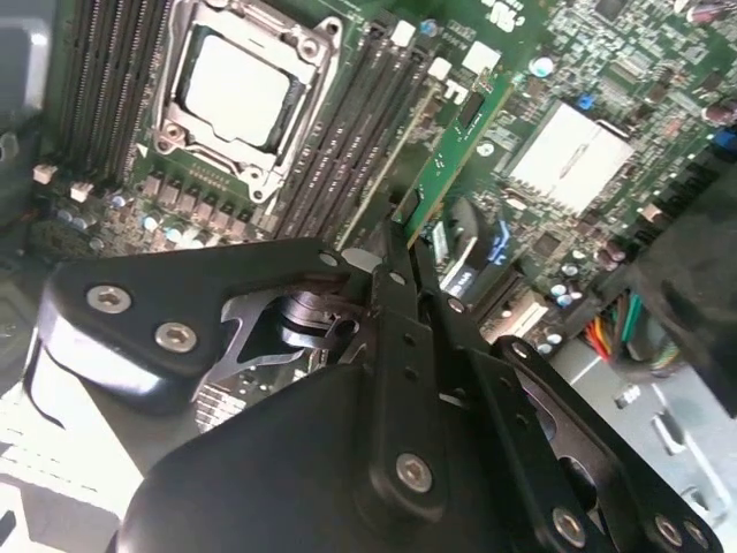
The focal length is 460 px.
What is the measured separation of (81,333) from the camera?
0.220ft

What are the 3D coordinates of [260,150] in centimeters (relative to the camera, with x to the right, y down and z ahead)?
(-5.5, -6.3, 23.5)

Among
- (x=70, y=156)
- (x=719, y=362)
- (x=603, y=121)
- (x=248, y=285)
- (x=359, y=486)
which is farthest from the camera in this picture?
(x=70, y=156)

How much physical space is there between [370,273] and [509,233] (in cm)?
15.1

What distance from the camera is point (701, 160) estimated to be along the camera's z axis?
0.725 feet

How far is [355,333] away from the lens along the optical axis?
11.9 centimetres

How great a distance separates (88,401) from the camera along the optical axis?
69 millimetres

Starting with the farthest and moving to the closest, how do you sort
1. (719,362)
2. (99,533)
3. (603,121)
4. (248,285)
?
(603,121)
(99,533)
(719,362)
(248,285)

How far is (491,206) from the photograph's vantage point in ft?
0.811

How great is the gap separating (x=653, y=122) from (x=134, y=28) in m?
0.252

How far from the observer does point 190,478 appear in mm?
57

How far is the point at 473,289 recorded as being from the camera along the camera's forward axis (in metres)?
0.272

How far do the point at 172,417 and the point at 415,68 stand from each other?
18.8 cm

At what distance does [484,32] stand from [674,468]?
207mm

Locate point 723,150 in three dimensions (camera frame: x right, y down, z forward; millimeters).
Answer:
(172, -59, 218)

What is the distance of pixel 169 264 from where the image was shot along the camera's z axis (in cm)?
8.7

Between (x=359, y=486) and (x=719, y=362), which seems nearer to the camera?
(x=359, y=486)

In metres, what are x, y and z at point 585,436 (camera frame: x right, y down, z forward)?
(0.048, 0.035, 0.098)

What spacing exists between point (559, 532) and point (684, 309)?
0.168 metres

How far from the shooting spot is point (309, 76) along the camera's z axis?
0.215 meters

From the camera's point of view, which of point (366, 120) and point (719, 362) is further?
point (366, 120)

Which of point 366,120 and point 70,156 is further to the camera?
point 70,156

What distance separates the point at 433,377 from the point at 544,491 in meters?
0.026
